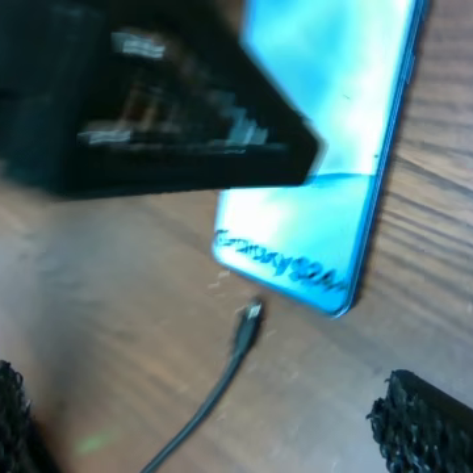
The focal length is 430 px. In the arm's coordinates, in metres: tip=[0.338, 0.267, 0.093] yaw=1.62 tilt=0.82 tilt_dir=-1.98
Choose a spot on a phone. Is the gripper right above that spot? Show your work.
Phone: at (333, 46)
Going straight down, the gripper lands at: (384, 309)
Error right in the picture ≈ -0.019 m
Error up in the picture ≈ 0.099 m
Picture right, in the arm's axes = (cos(yaw), sin(yaw)) = (cos(1.62), sin(1.62)) = (-0.049, 0.999)
Picture up, in the arm's axes = (-sin(yaw), cos(yaw)) = (-0.999, -0.049)
Move = error right * picture right + error up * picture up = -0.019 * (-0.049, 0.999) + 0.099 * (-0.999, -0.049) = (-0.098, -0.024) m
Goal = tip + move = (0.338, 0.267) + (-0.098, -0.024) = (0.240, 0.243) m
Distance to move = sqrt((-0.098)^2 + (-0.024)^2) = 0.101 m
Lined up (within 0.02 m)? 0.101 >= 0.02, so no
